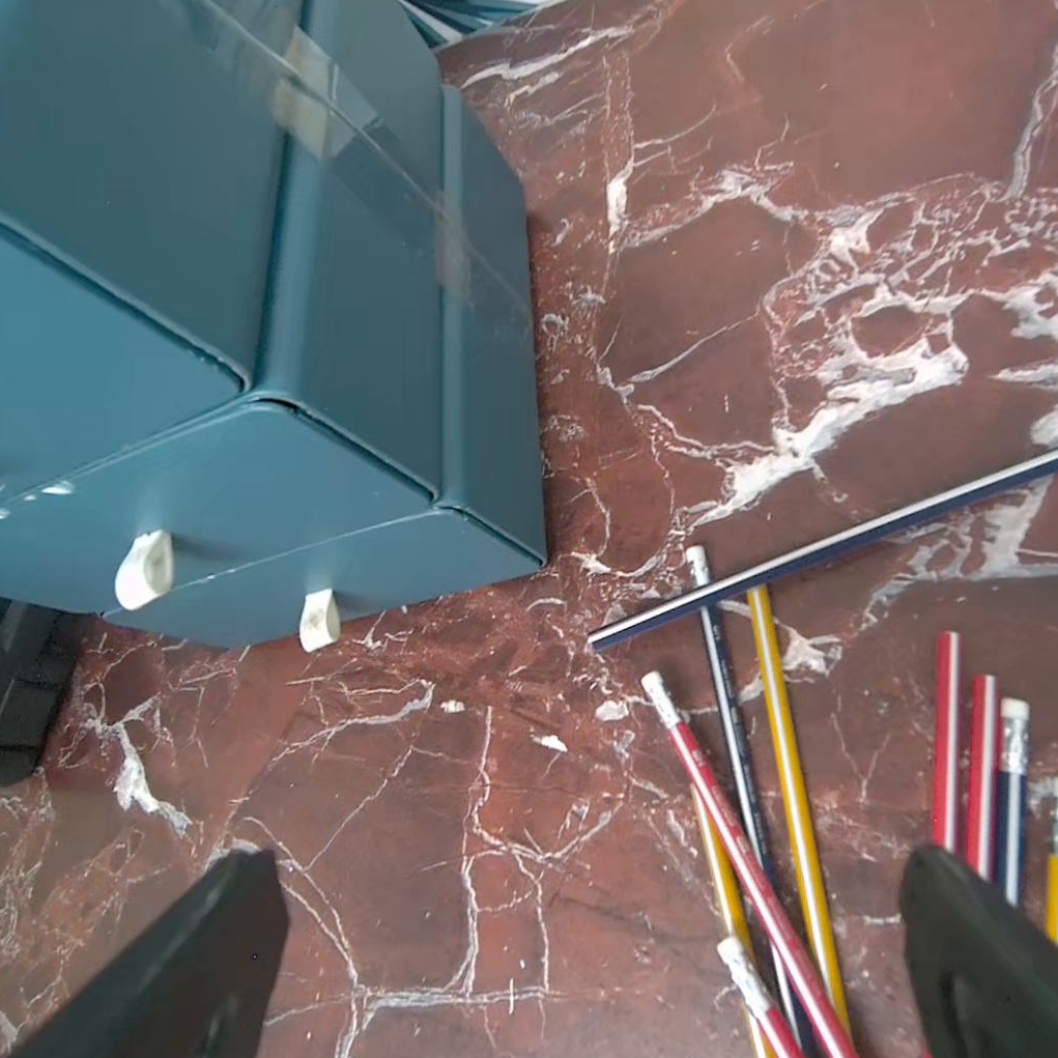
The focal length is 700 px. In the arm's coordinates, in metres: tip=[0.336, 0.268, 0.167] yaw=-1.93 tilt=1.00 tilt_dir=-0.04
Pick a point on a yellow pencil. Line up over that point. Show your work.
Yellow pencil: pixel (756, 595)
Going straight down, the gripper lands at: (797, 879)
Offset right in the image: about -0.003 m
Offset up in the image: about 0.084 m
Image right, in the arm's axes = (cos(yaw), sin(yaw)) = (cos(-1.93), sin(-1.93)) = (-0.352, -0.936)
Image up, in the arm's axes = (-sin(yaw), cos(yaw)) = (0.936, -0.352)
Move = offset right * image right + offset up * image up = -0.003 * (-0.352, -0.936) + 0.084 * (0.936, -0.352) = (0.080, -0.027) m
Target = tip + move = (0.336, 0.268) + (0.080, -0.027) = (0.416, 0.241) m
Length of the move = sqrt(0.080^2 + (-0.027)^2) = 0.084 m
Lined up before moving (within 0.02 m)? 0.084 >= 0.02, so no
